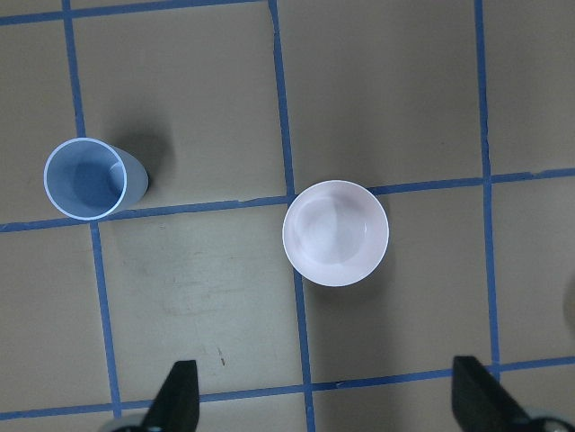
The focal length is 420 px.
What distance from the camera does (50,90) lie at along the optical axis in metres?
0.491

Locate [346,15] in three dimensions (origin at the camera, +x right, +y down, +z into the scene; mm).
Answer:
(66, -237, 490)

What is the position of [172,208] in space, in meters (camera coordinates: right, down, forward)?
(-0.143, -0.011, 0.506)

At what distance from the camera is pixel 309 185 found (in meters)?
0.506

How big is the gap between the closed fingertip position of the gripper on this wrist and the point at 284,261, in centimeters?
35.4

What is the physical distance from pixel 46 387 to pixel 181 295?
0.678 ft

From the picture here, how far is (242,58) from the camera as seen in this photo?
49.2cm

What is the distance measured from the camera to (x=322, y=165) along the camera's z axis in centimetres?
50.4

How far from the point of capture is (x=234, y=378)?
52.4cm

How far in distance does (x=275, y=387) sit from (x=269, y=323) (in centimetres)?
8.3

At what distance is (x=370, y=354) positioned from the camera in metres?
0.525

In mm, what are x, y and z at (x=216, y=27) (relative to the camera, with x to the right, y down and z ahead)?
(-87, -223, 489)

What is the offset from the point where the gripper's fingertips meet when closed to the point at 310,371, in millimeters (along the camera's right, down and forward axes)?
(13, 136, 365)

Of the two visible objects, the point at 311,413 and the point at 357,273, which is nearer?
the point at 357,273

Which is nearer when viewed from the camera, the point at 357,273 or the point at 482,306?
the point at 357,273

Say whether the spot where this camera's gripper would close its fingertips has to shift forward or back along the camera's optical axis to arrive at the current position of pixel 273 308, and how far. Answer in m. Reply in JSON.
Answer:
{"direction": "forward", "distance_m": 0.358}

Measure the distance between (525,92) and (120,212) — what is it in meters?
0.510

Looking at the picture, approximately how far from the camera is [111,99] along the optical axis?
49.4 cm

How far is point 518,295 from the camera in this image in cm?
52.3

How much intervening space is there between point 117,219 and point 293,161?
22.5 centimetres

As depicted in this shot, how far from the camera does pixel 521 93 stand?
1.646 feet

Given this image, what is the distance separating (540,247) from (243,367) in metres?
0.399

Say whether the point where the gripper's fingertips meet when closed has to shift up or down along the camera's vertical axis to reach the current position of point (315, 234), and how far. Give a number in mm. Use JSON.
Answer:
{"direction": "up", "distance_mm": 37}

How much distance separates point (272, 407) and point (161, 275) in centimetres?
21.7
